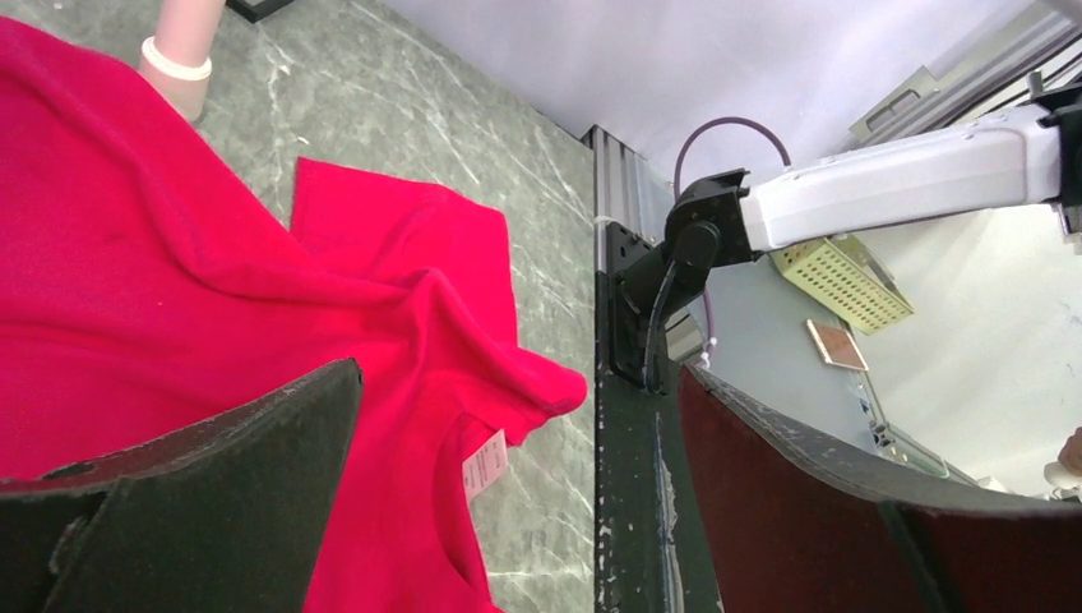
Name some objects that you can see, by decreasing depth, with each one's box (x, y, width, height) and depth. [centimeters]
- yellow plastic basket: [771, 235, 143, 100]; 86.7 cm
- red cloth: [0, 19, 586, 593]; 27.5 cm

